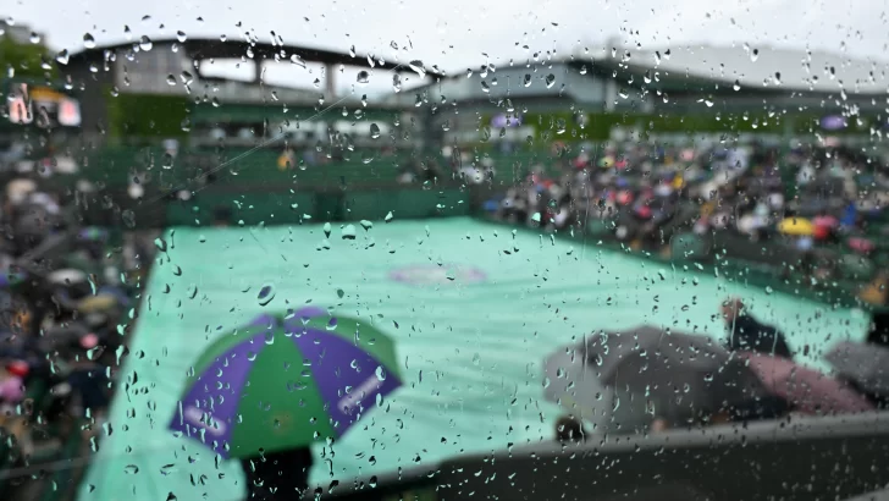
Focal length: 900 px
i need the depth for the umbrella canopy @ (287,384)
Around 411.3 cm.
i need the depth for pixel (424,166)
Around 427.7 cm.
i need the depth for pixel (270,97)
Around 388.5 cm.
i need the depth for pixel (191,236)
Around 388.8 cm.
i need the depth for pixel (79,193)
Around 374.2 cm.
